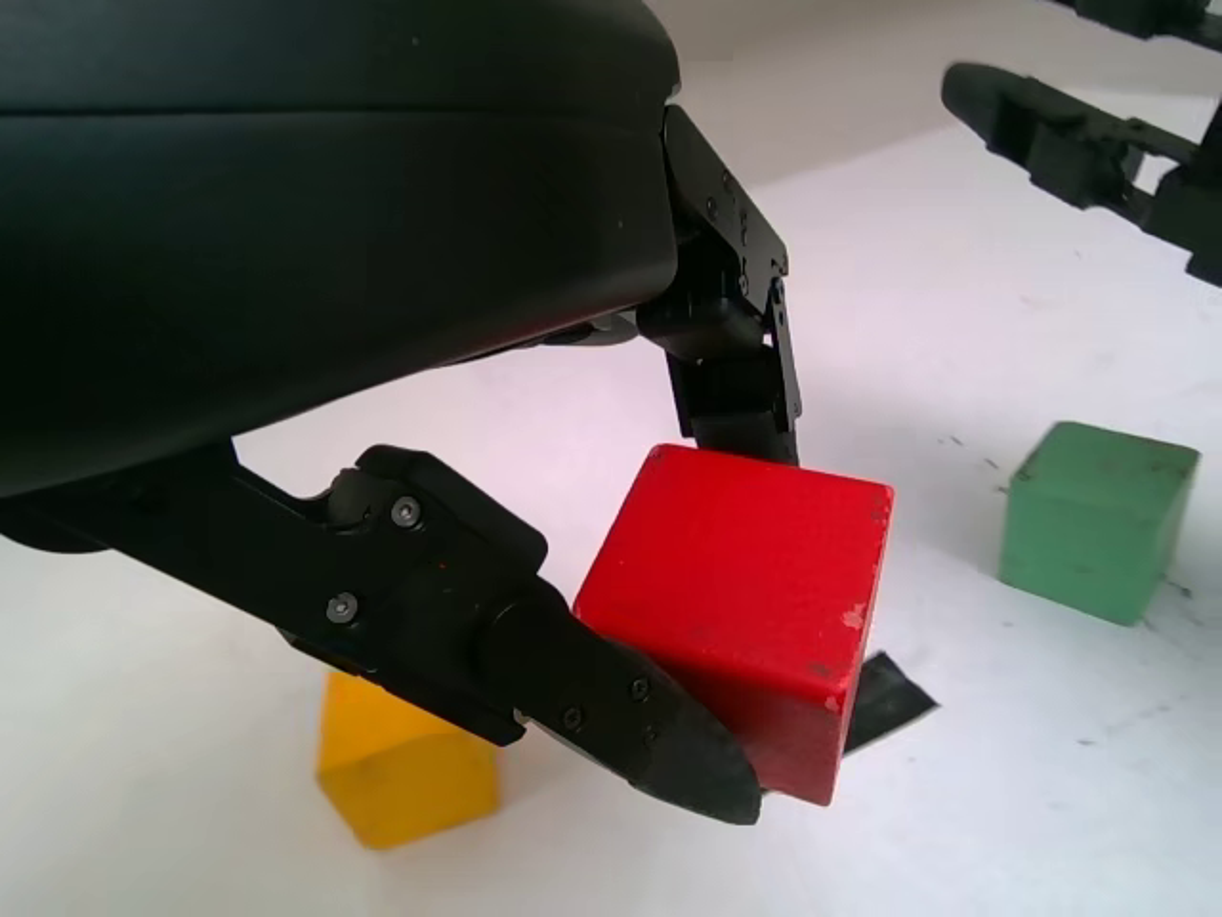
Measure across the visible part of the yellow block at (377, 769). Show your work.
Physical span ≈ 5.6 cm
Edges: (318, 739), (474, 819)
Span in the image = √((474 - 318)² + (819 - 739)²) = 175 px
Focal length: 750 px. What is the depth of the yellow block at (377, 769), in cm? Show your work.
Distance from the camera = focal length × physical span / span in the image = 750 × 5.6 / 175 = 24.0 cm
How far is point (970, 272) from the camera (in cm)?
42.3
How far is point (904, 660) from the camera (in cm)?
24.8
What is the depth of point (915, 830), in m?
0.21
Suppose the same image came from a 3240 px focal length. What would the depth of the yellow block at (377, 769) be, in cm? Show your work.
Distance from the camera = focal length × physical span / span in the image = 3240 × 5.6 / 175 = 103.7 cm
